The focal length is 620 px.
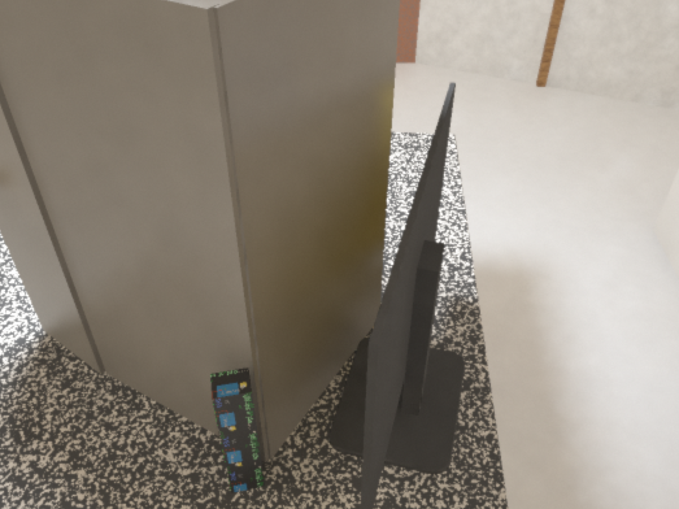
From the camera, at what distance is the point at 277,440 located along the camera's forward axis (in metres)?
0.83

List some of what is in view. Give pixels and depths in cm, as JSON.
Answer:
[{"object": "monitor", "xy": [442, 395], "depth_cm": 90.2}, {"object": "box", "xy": [238, 429], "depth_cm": 71.2}]

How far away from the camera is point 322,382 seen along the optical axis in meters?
0.90

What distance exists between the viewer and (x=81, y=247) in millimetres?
759

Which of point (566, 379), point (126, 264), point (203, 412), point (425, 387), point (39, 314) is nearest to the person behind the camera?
point (126, 264)

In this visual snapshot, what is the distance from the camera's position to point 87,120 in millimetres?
606

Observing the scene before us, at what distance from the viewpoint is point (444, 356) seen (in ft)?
3.15

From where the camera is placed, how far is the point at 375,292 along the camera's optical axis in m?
0.98

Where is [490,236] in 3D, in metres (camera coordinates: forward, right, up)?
(2.323, 0.568, 0.066)

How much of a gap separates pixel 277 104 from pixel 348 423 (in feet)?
1.59

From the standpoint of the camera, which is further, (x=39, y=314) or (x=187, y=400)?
(x=39, y=314)

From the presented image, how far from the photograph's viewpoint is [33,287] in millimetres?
925

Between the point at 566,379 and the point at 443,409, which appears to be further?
the point at 566,379

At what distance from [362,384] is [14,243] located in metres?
0.54

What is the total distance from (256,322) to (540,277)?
167.6cm

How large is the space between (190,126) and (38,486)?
556 mm

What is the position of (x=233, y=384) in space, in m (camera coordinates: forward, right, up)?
(0.685, -0.119, -0.146)

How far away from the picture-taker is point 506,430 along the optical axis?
1.65m
